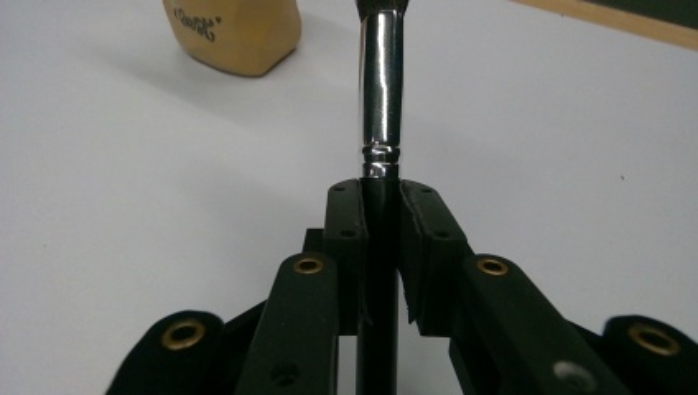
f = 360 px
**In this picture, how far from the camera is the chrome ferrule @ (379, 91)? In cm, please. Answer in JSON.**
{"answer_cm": 8.5}

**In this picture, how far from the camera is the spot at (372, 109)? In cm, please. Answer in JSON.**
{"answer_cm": 8.6}

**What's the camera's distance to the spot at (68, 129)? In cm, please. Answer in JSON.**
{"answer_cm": 19.9}

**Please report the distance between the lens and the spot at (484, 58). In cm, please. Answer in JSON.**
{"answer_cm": 25.5}

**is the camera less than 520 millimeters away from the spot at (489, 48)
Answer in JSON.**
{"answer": true}

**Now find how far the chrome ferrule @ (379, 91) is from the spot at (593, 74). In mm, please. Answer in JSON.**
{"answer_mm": 240}

